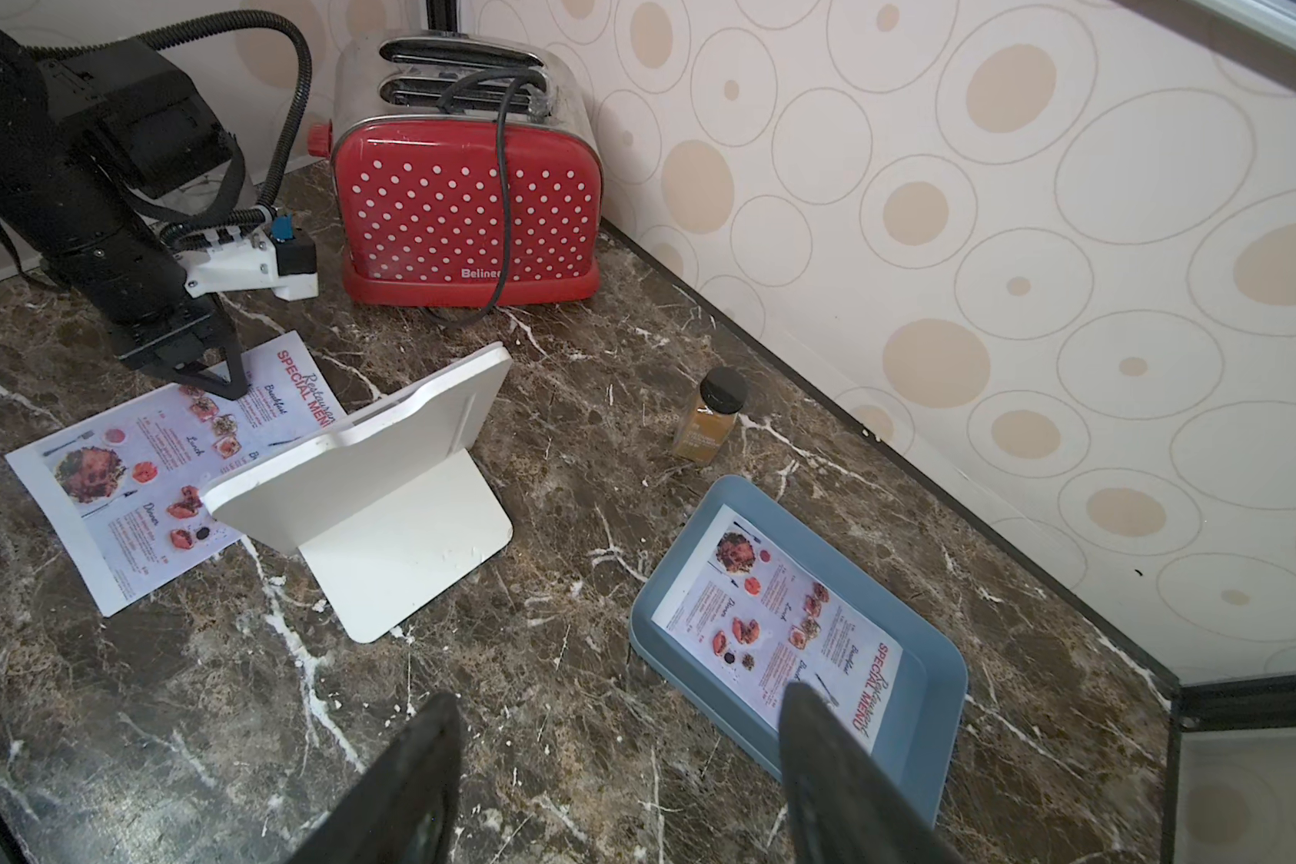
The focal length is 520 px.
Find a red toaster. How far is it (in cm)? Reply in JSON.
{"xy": [414, 158], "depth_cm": 43.9}
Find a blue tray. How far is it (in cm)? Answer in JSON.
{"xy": [922, 719], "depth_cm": 45.6}
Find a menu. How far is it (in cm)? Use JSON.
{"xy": [117, 475], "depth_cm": 42.3}
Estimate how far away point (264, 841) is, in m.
0.33
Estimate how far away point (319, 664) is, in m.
0.39
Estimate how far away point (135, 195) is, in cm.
33.0
